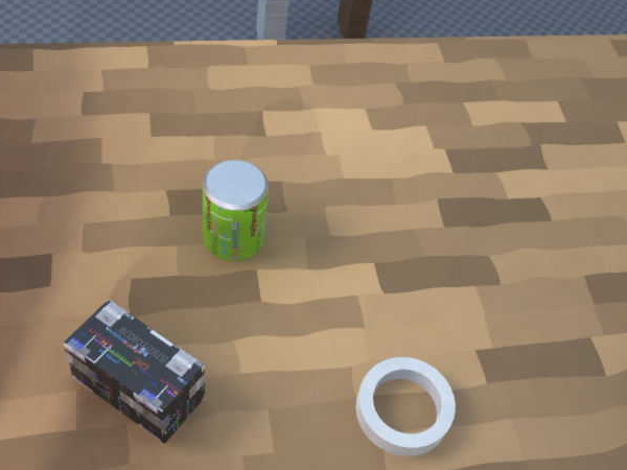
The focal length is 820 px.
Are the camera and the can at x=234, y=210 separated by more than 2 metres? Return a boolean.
false
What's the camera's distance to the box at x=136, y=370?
0.817 metres
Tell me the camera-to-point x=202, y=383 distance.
0.855 metres
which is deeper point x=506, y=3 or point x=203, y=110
point x=506, y=3
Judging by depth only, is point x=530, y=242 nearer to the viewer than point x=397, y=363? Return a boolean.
false
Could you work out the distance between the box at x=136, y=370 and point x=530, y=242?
0.538 metres
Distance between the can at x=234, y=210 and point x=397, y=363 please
0.250 metres
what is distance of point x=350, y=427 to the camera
0.888 metres
